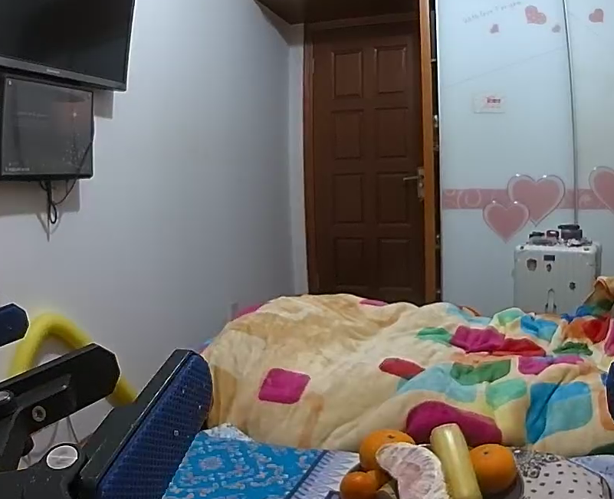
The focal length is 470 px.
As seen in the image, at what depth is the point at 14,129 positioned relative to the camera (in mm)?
1158

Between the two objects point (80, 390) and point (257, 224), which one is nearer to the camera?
point (80, 390)

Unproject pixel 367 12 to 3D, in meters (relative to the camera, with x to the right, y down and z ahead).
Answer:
(0.338, -1.523, 2.776)

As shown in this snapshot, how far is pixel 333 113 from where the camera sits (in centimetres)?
304.5

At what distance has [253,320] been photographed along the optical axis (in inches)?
43.68

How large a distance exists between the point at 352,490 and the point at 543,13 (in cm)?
235.5

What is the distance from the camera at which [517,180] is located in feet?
6.94

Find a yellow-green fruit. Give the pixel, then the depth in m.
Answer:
[457,464], 0.422 m

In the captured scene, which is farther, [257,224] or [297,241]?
[297,241]

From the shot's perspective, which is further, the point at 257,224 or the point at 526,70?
the point at 257,224

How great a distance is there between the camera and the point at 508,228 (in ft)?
7.08

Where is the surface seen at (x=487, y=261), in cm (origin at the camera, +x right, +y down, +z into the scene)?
(88.0, 6.5, 221.5)

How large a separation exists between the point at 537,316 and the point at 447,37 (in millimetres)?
1571

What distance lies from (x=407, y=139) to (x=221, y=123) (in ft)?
3.86

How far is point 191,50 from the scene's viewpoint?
2068 mm

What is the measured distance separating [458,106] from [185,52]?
4.453ft

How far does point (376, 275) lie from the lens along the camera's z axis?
3.04 meters

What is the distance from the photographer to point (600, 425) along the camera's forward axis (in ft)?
2.02
